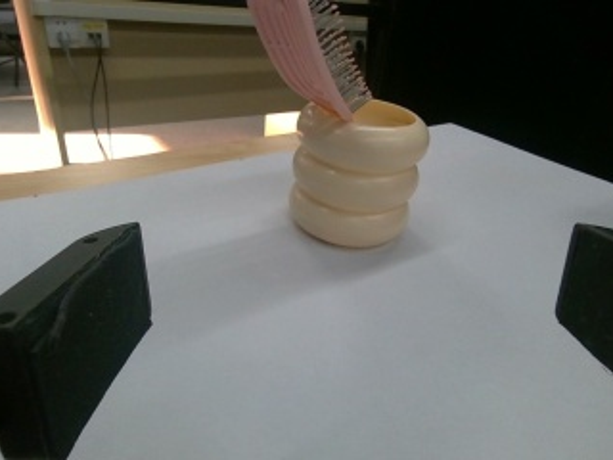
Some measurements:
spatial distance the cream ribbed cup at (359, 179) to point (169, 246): 15.2 cm
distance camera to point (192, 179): 41.4 cm
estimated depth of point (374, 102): 35.4 cm
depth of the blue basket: no blue basket in this image
